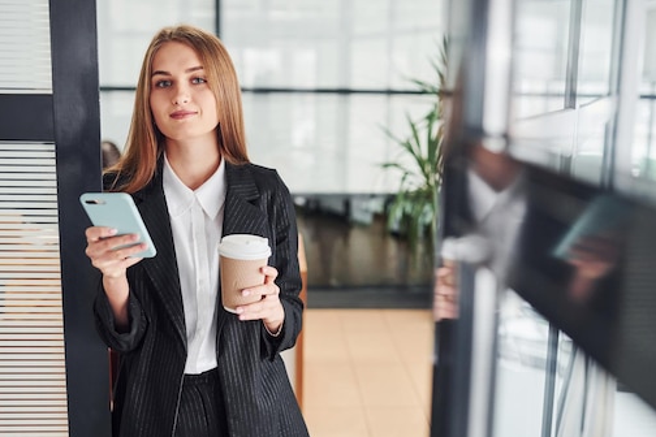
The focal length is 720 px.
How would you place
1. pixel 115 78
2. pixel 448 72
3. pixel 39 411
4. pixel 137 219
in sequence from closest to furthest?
pixel 448 72
pixel 137 219
pixel 39 411
pixel 115 78

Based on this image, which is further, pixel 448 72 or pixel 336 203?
pixel 336 203

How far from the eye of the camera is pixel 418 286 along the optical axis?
5433mm

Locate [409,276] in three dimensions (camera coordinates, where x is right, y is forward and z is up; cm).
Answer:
(62, 545, -44)

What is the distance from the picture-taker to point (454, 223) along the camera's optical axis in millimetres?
609

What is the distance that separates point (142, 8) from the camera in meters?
5.07

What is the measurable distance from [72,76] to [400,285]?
4.25 m

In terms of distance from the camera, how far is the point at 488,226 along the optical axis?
522 millimetres

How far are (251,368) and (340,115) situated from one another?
3949 millimetres

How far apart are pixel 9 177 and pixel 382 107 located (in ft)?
13.3

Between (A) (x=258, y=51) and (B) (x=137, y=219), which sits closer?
(B) (x=137, y=219)

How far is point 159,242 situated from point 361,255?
3.98 meters

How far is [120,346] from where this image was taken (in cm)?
147

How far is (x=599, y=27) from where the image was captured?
69cm

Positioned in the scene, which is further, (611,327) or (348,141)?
(348,141)

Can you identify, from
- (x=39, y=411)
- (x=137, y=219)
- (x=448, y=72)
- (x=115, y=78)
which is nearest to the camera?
(x=448, y=72)

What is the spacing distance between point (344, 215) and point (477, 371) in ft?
15.4

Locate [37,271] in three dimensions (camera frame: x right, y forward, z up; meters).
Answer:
(-0.62, 1.51, -0.11)

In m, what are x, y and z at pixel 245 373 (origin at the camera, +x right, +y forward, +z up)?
(-0.17, 1.51, -0.33)

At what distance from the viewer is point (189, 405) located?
1.51m

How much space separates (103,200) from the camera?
1216 mm

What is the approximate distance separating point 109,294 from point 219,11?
406 centimetres

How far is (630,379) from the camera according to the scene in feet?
1.00
